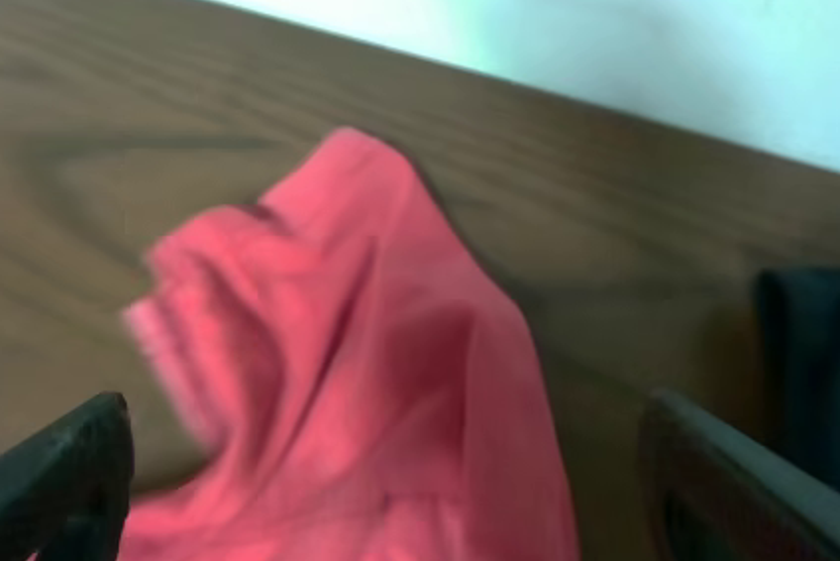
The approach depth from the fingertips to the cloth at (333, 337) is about 11.9 centimeters.
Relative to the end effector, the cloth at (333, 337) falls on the left.
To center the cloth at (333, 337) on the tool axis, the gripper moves 1.7 centimeters left and 6.7 centimeters down.
